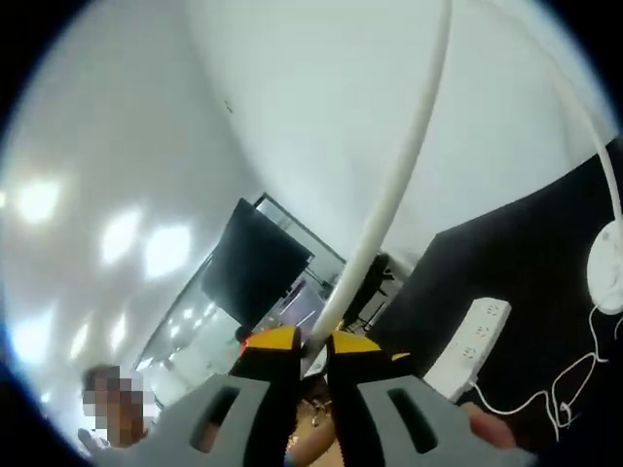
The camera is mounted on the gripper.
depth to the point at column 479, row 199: 19 inches.
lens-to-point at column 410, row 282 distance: 30 inches.
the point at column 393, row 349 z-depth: 20 inches.
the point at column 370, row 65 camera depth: 16 inches.
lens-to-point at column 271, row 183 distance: 85 inches.
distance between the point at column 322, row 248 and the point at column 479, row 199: 88 inches.
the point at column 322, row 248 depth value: 105 inches.
